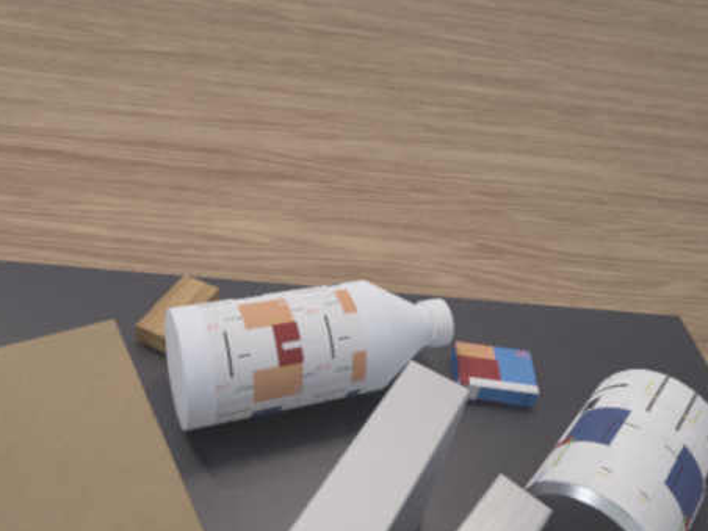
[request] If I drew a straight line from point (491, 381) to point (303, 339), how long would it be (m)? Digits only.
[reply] 0.134
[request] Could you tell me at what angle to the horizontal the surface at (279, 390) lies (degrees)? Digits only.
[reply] 81
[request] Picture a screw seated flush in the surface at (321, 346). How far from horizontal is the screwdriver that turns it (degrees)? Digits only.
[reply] 45
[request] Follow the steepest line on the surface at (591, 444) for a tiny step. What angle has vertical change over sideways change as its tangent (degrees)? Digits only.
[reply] 36
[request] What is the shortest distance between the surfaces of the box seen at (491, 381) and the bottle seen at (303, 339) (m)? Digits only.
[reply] 0.014
